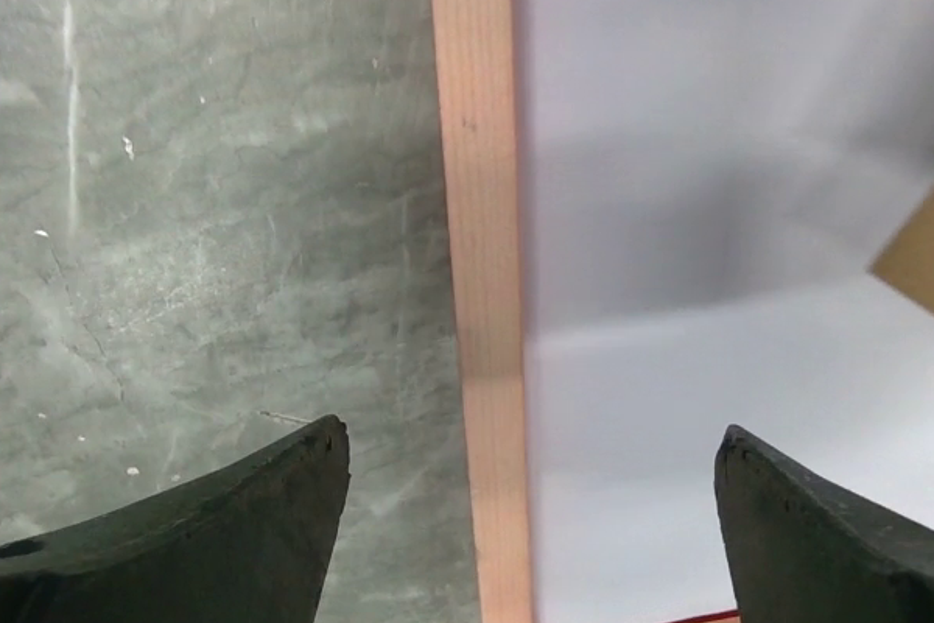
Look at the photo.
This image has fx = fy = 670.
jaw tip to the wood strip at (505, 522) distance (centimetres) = 5.6
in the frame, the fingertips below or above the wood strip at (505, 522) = above
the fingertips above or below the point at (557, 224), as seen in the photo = below
